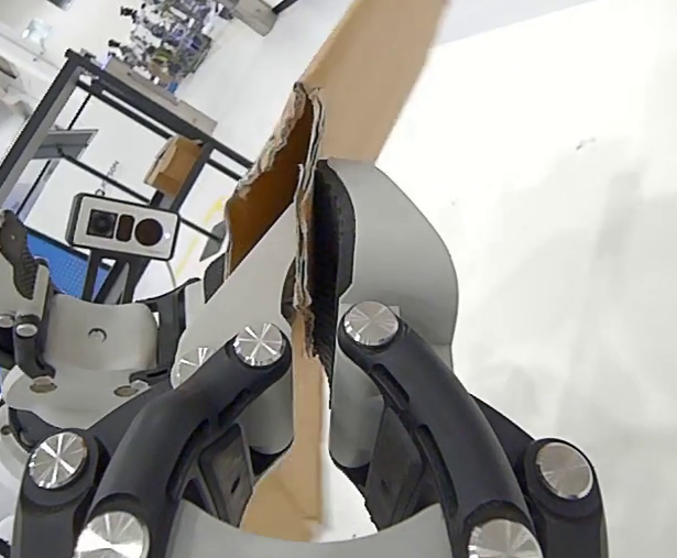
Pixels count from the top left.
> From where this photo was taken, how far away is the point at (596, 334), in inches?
around 11.3 in
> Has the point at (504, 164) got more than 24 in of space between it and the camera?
no
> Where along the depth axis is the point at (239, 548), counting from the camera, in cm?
around 6.6 cm
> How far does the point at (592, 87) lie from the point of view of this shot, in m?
around 0.351 m
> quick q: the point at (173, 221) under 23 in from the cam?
yes
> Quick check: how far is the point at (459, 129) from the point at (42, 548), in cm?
around 45.0 cm
